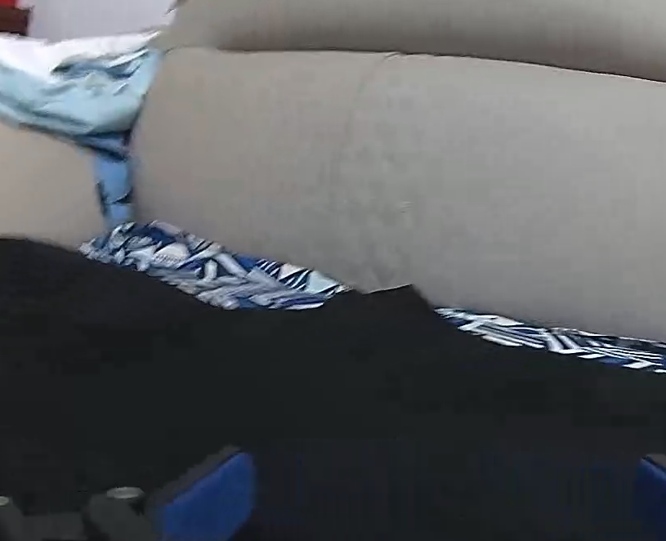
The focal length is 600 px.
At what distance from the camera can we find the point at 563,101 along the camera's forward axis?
501 millimetres

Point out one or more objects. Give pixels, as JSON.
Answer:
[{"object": "black pants", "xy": [291, 376]}]

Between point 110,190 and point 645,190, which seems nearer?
point 645,190

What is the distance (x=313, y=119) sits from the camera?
0.585m

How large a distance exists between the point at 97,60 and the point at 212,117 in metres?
0.296

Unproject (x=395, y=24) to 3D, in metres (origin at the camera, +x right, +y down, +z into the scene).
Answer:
(0.057, -0.252, 0.590)

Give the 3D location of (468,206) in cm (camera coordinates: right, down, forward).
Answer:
(11.4, -5.5, 51.0)

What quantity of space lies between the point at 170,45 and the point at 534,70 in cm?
47.2

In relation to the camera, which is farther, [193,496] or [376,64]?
[376,64]

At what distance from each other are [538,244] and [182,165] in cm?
38.8

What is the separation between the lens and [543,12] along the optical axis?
0.526m

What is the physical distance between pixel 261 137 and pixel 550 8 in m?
0.311

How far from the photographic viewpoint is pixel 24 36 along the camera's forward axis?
1.273 metres

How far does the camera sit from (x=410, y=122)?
539 mm

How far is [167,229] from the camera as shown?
66.1cm

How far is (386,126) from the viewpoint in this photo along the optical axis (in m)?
0.548

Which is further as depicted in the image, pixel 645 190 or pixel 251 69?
pixel 251 69

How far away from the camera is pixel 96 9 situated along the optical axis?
1157 millimetres
